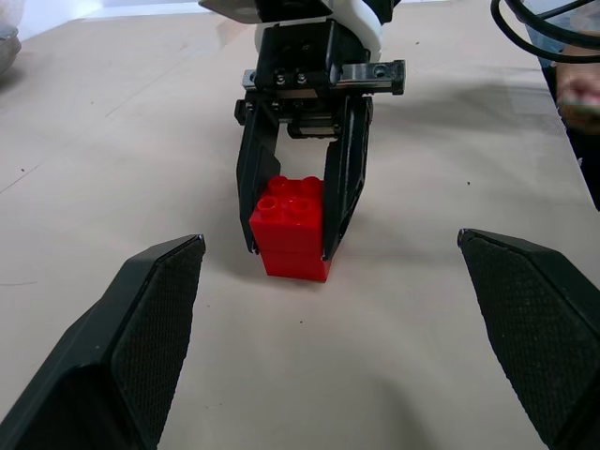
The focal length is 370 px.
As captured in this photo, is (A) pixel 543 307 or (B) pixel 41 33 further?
(B) pixel 41 33

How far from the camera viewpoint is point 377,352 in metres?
0.15

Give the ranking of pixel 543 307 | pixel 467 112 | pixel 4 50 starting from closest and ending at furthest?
pixel 543 307 < pixel 467 112 < pixel 4 50

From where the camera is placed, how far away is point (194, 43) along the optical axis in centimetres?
48.2

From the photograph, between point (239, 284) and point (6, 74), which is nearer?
point (239, 284)

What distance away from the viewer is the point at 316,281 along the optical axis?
176 mm

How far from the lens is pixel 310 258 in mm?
164

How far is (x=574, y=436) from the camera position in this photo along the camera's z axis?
0.06m

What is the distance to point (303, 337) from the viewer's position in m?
0.15

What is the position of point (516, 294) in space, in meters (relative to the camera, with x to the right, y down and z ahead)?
(0.045, 0.015, 0.076)

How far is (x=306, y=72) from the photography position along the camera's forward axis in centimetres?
15.4

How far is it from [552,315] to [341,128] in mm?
119

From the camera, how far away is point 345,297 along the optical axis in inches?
6.71

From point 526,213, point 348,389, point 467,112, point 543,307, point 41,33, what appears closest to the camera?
point 543,307

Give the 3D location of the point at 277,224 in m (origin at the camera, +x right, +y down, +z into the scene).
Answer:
(-0.010, 0.000, 0.151)

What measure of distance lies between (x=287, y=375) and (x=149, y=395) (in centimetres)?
8.4

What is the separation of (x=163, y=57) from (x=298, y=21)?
1.184 ft

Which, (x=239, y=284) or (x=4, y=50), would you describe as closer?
(x=239, y=284)

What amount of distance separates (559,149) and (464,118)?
68 mm

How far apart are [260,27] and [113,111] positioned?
9.60 inches

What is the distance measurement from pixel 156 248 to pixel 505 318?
8.0 cm

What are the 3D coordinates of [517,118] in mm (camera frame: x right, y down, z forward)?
(165, -81, 281)

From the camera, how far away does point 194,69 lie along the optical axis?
41.0 cm
